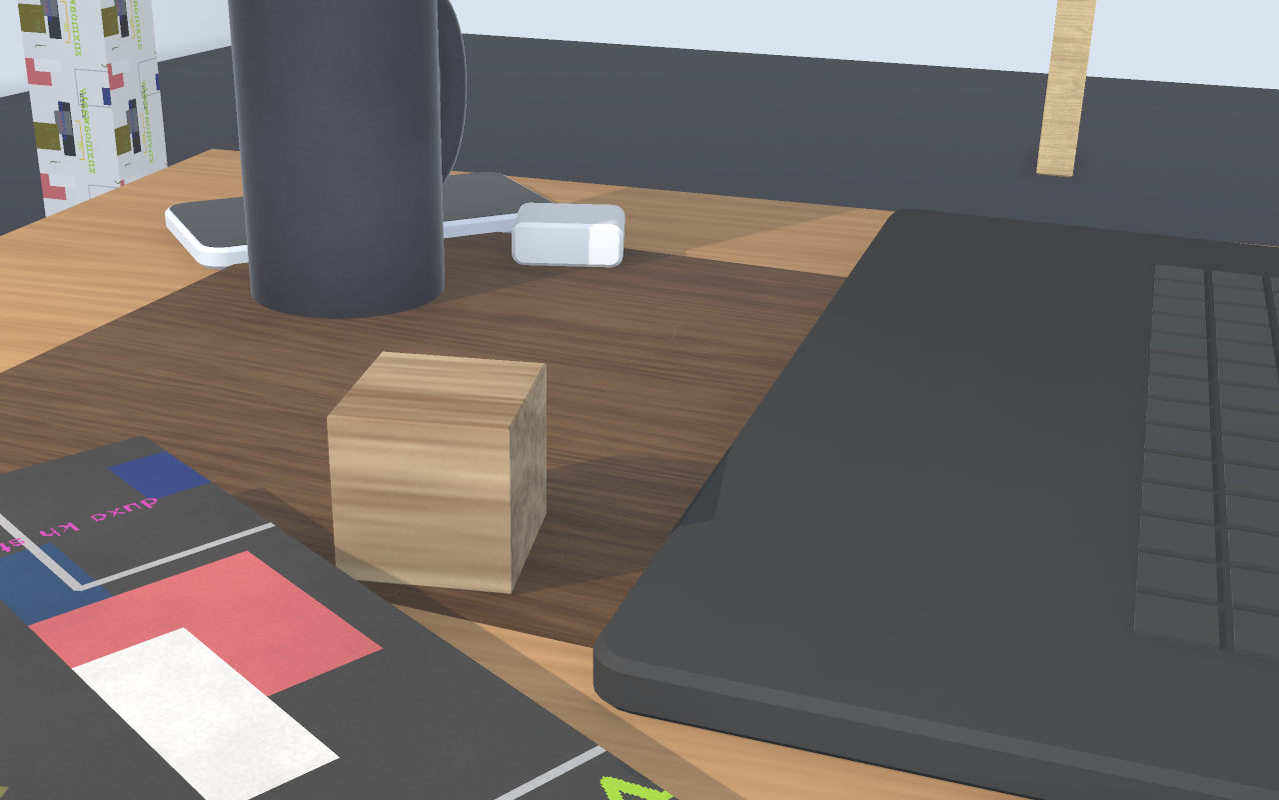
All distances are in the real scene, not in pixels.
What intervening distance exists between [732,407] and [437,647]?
0.175 metres

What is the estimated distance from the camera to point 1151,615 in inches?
11.94

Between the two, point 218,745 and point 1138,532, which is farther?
point 1138,532

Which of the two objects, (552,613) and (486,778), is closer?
(486,778)

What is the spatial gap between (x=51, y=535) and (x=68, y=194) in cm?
207.4

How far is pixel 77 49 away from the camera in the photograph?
212.7 cm

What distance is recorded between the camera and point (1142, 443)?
1.266 ft

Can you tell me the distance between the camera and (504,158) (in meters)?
3.459

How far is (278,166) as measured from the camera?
47.3 cm

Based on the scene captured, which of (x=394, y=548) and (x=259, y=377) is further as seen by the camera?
(x=259, y=377)

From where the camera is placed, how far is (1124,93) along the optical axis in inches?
172.48

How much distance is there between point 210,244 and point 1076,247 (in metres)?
0.315

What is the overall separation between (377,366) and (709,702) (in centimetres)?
11.5

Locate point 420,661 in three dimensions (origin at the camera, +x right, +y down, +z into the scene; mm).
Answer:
(-39, 46, 265)

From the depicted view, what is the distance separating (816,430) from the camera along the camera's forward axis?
15.30 inches

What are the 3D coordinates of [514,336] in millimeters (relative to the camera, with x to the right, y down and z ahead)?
(-40, -20, 477)

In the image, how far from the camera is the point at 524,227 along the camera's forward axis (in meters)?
0.540
